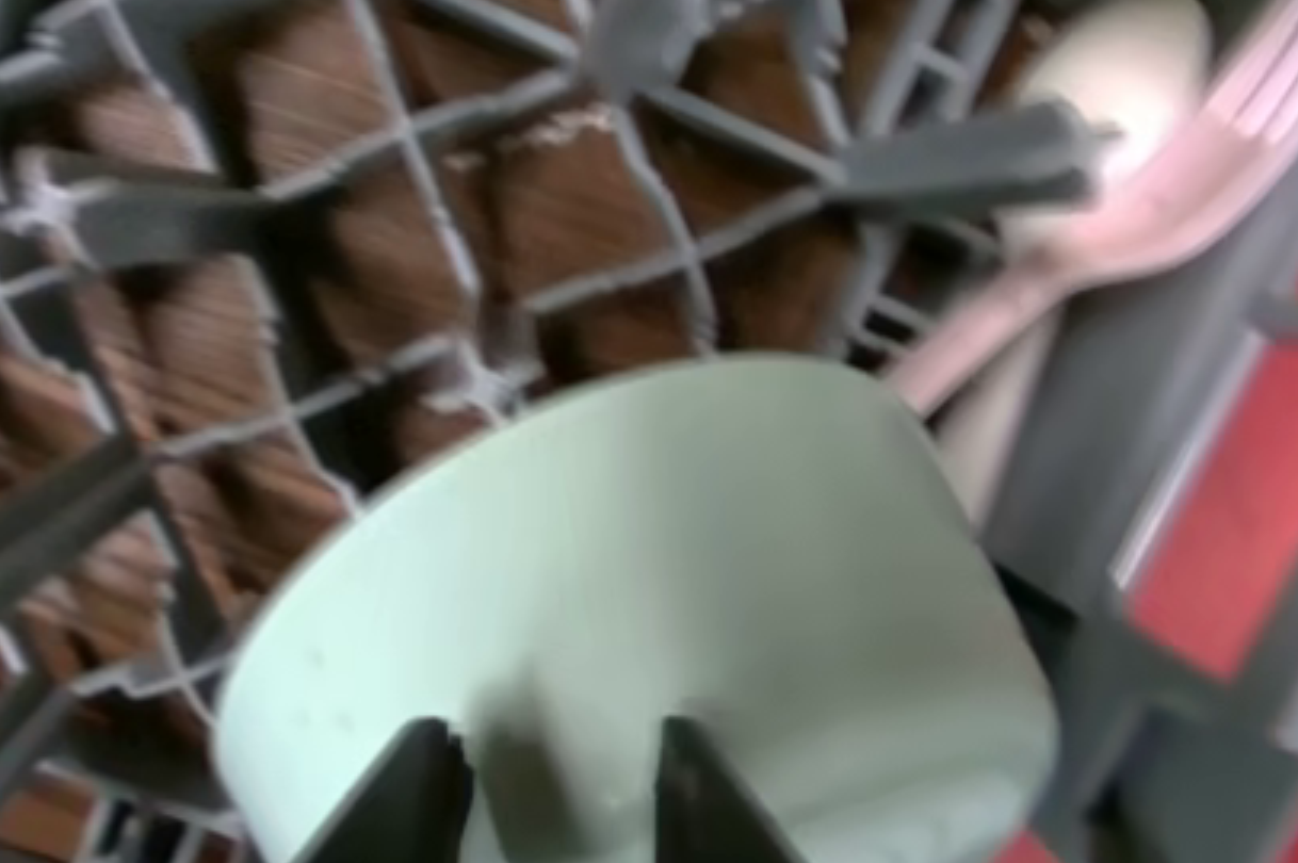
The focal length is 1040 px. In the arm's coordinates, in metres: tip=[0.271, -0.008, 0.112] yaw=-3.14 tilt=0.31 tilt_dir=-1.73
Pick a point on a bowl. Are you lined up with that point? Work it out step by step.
Bowl: pixel (653, 564)
Going straight down, the gripper lands at: (548, 750)
Offset right in the picture ≈ 0.010 m
Offset up in the picture ≈ 0.016 m
Picture right, in the arm's axes = (cos(yaw), sin(yaw)) = (cos(-3.14), sin(-3.14)) = (-1.000, -0.002)
Picture up, in the arm's axes = (-sin(yaw), cos(yaw)) = (0.002, -1.000)
Move = offset right · picture right + offset up · picture up = 0.010 · (-1.000, -0.002) + 0.016 · (0.002, -1.000) = (-0.010, -0.016) m
Goal = tip + move = (0.271, -0.008) + (-0.010, -0.016) = (0.261, -0.024) m
Length of the move = √((-0.010)² + (-0.016)²) = 0.019 m
Lined up (within 0.02 m)? 0.019 < 0.02, so yes
